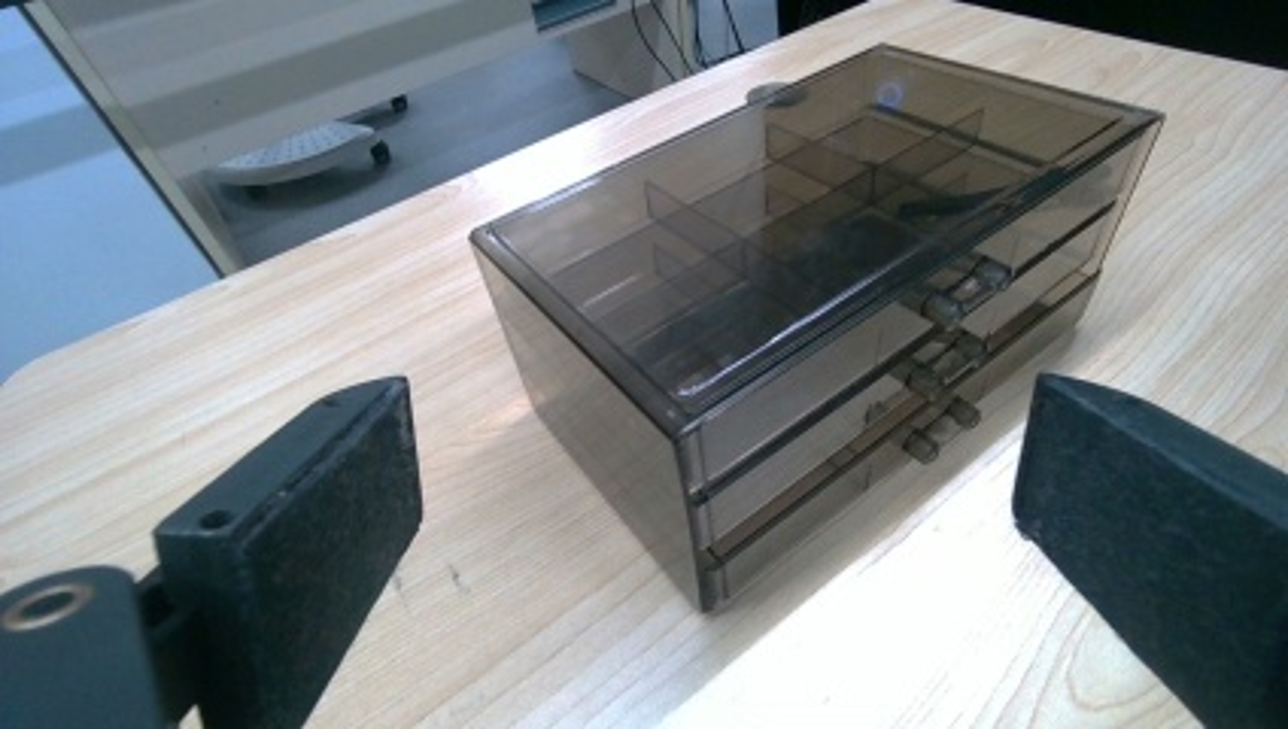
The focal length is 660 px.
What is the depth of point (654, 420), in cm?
17.3
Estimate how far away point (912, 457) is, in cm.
25.6
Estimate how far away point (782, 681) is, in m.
0.22
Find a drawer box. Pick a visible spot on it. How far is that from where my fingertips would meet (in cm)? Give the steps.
Where the fingertips would meet: pixel (701, 408), depth ~ 11.4 cm
Drawer box: pixel (776, 296), depth ~ 20.2 cm
Forward = object depth - fingertip depth = 20.2 - 11.4 = 8.8 cm
Right of the fingertips ~ 3.0 cm
Down from the fingertips ~ -2.8 cm
Straight-line distance = sqrt(forward**2 + right**2 + down**2) = sqrt(8.8**2 + 3.0**2 + (-2.8)**2) = 9.7 cm
